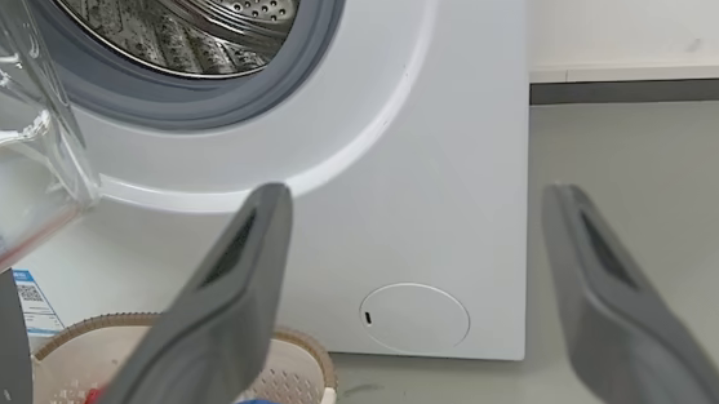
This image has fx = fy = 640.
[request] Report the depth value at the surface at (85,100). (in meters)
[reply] 0.589 m
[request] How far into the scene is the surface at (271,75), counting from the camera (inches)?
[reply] 20.7 in
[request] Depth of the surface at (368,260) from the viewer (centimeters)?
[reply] 61.8 cm
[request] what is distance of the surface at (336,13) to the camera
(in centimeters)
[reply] 49.0 cm
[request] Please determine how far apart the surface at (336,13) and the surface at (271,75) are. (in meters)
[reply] 0.078 m
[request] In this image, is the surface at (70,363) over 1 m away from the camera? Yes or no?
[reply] No
